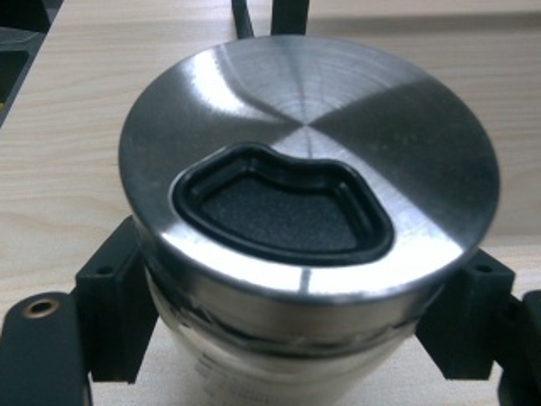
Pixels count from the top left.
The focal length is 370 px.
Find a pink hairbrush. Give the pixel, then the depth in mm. pink hairbrush not visible
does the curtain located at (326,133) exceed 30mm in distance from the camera not in this picture
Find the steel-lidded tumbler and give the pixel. (310,207)
